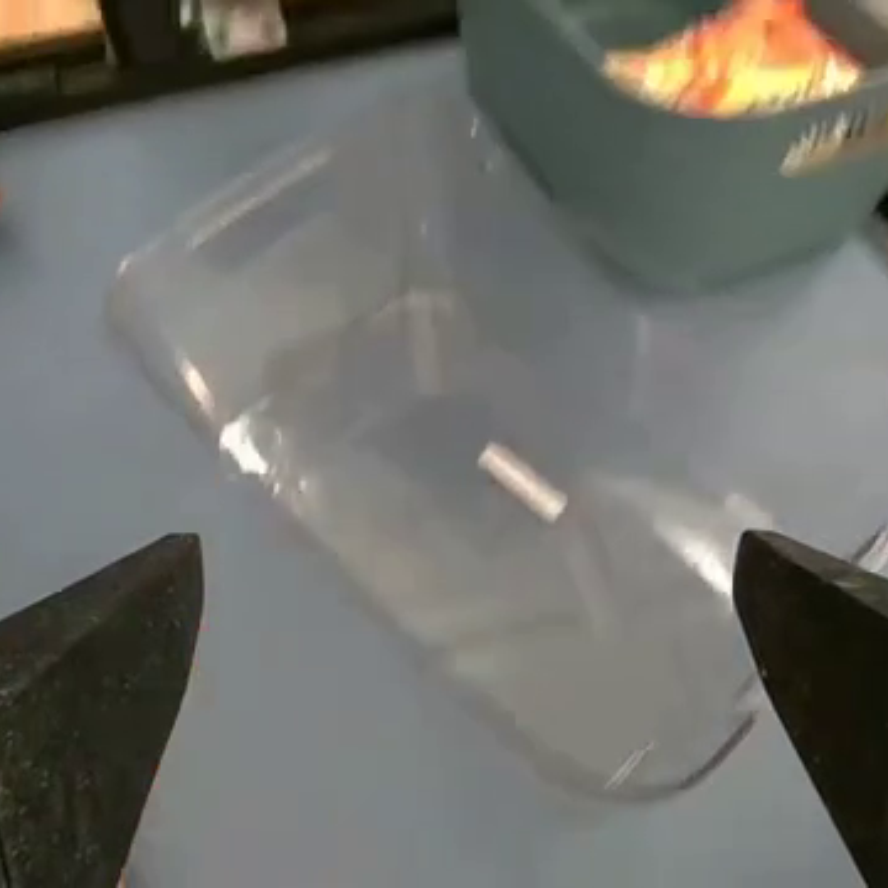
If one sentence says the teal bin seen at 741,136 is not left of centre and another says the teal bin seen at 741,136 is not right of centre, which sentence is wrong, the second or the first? the second
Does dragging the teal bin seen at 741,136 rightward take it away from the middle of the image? yes
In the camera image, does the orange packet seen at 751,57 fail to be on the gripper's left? yes
